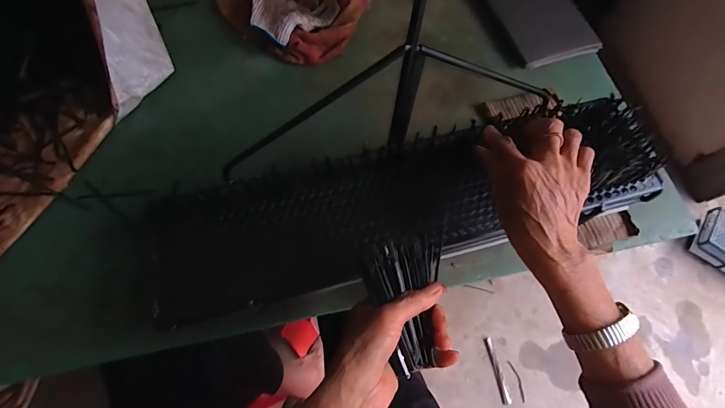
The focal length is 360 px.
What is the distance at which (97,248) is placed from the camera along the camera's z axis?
46.7 centimetres

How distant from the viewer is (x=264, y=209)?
420mm

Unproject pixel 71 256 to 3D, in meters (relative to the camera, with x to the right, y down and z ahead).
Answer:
(-0.381, 0.069, 0.468)

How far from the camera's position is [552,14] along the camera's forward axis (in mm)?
688

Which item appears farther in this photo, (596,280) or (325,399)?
(596,280)

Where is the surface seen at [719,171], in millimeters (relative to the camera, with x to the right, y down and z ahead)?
(1121, -104, 1125)

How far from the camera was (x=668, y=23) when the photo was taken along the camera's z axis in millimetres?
1175

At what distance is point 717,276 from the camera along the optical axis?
113.7cm

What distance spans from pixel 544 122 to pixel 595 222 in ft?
0.804

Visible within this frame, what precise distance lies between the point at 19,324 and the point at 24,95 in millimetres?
304

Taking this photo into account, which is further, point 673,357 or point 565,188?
point 673,357

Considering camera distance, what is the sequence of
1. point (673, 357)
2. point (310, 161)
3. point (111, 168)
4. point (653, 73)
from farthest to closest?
point (653, 73) > point (673, 357) > point (111, 168) > point (310, 161)

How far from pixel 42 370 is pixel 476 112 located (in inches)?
26.50

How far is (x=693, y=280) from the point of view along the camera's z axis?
3.693ft

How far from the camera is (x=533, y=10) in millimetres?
697

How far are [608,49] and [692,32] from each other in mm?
247

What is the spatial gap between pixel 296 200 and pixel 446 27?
46.1cm

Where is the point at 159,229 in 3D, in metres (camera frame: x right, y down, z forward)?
(-0.261, 0.033, 0.459)

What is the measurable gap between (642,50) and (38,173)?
1.709m

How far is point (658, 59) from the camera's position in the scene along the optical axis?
1.232 m

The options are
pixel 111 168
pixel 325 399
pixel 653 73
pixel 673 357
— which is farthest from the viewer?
pixel 653 73

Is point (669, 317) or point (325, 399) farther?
point (669, 317)

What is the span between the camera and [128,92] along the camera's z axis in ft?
1.714
